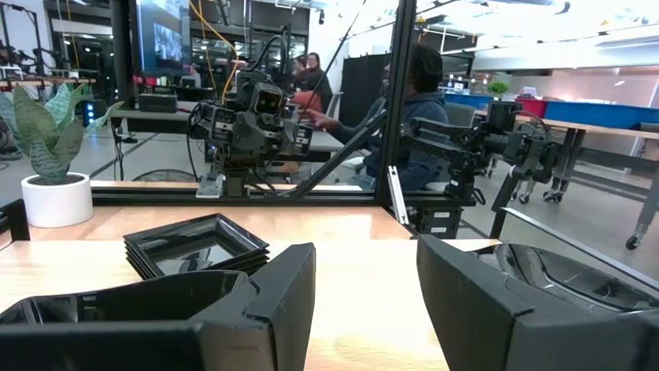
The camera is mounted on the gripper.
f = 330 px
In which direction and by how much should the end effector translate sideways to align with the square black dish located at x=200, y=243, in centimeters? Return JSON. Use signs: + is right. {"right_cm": -9.7}
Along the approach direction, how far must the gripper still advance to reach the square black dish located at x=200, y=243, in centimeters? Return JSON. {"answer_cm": 9.7}
